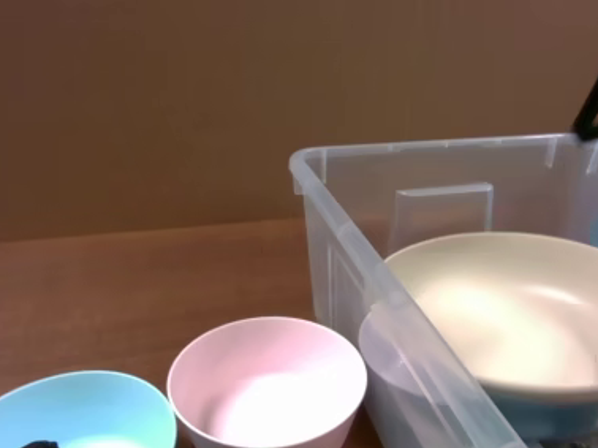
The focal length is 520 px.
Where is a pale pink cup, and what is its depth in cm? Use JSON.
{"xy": [268, 379], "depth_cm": 35.9}
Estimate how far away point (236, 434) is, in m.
0.325
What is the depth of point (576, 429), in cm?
28.5
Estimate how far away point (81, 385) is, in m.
0.307
